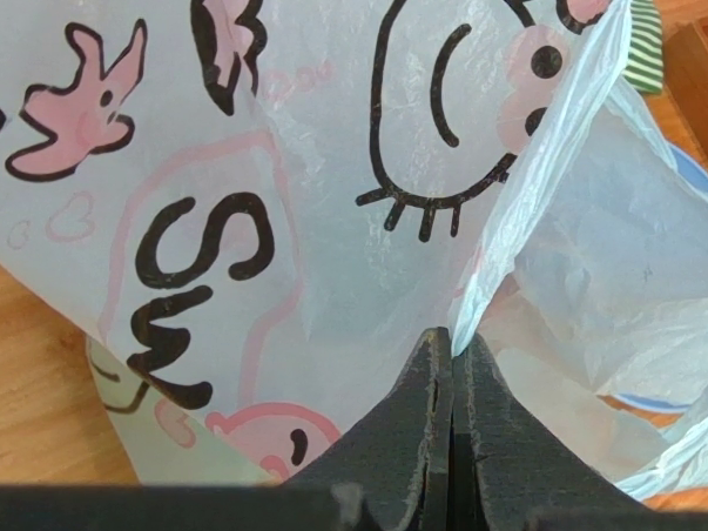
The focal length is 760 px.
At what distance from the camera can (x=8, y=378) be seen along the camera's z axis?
1.212 feet

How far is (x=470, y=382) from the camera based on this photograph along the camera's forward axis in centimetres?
11.8

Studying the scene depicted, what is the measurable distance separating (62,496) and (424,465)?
0.056 meters

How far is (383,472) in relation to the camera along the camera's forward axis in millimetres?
85

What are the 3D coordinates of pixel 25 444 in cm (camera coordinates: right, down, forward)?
(-14.5, 8.0, 36.3)

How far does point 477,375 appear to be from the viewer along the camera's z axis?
0.396ft

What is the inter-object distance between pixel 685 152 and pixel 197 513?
1.973ft

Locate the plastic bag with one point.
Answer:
(276, 92)

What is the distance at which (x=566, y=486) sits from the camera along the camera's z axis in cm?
7.9

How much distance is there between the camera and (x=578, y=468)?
0.084m

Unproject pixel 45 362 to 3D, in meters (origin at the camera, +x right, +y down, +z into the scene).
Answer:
(-0.142, 0.045, 0.377)

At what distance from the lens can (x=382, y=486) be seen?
3.18 inches

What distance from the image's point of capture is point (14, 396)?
368mm
